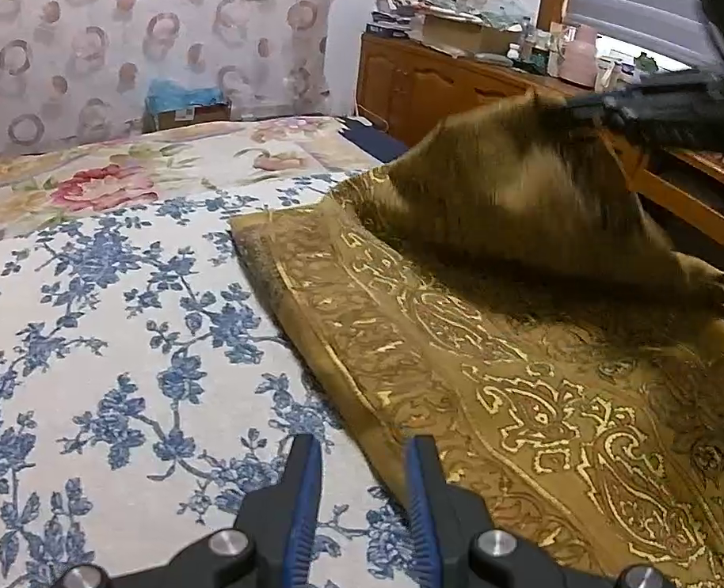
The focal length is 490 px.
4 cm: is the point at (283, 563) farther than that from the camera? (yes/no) yes
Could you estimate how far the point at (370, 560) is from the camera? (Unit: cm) ~16.0 cm
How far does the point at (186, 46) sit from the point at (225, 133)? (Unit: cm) ~78.0 cm
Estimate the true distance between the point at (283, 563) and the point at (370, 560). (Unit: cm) ~10.5 cm
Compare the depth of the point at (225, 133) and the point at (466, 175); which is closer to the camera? the point at (466, 175)
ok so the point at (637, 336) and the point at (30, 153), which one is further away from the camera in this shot the point at (30, 153)
